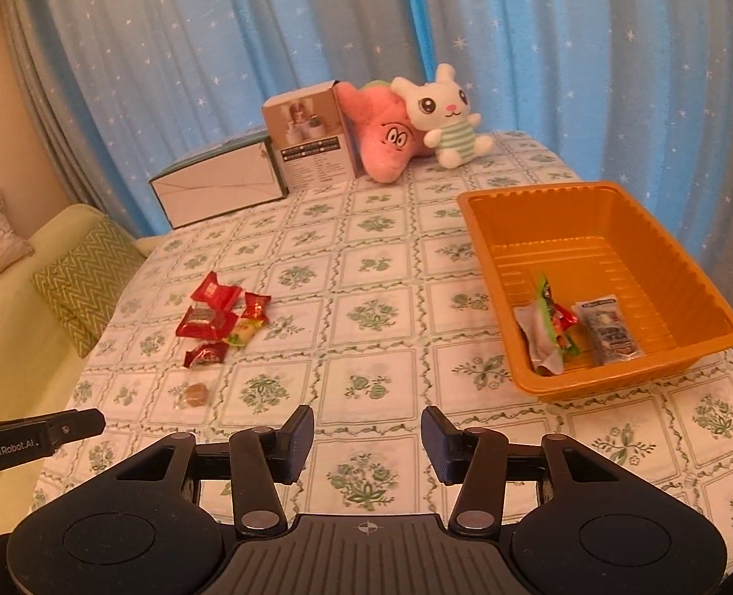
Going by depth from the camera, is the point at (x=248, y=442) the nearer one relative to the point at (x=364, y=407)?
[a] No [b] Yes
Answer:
[b] Yes
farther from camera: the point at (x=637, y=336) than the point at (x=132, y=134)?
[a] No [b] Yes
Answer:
[a] No
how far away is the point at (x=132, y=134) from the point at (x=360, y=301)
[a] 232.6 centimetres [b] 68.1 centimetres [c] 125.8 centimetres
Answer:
[c] 125.8 centimetres
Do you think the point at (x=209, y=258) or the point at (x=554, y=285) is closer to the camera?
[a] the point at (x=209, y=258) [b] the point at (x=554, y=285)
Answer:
[b] the point at (x=554, y=285)
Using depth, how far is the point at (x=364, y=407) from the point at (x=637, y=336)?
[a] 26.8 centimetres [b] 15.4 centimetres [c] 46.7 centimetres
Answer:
[a] 26.8 centimetres
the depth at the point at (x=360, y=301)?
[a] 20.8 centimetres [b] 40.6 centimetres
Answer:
[b] 40.6 centimetres
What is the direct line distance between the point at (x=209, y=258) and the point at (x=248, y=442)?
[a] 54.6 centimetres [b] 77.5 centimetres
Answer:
[a] 54.6 centimetres
